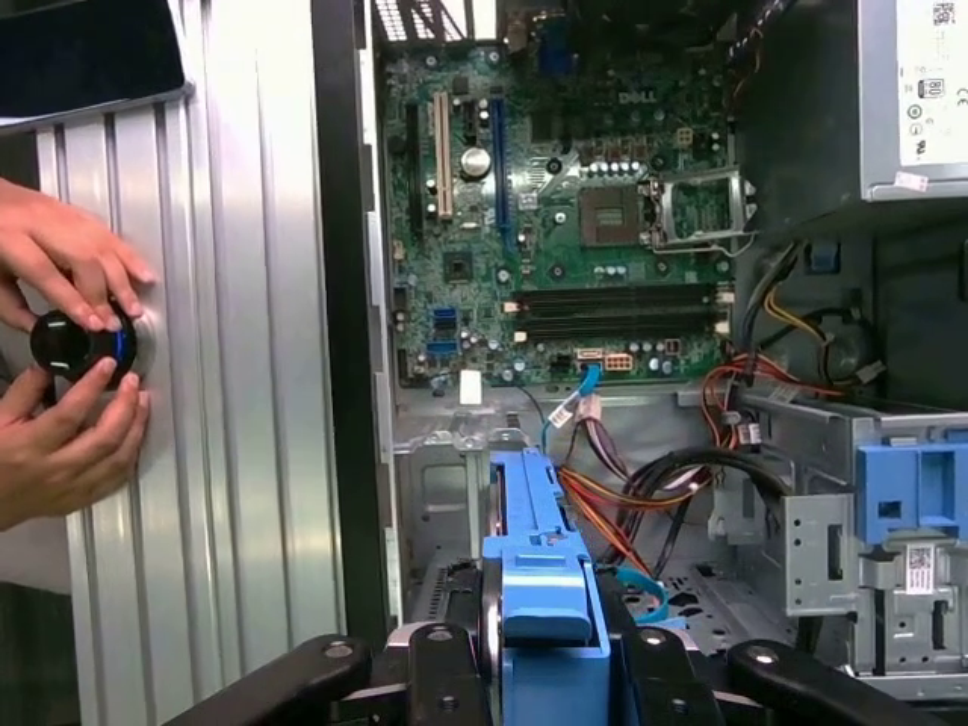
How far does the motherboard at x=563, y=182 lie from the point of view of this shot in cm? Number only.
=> 42.4
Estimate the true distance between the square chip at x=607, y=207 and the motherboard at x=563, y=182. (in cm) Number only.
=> 3.6
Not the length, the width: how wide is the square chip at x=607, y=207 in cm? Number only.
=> 4.2
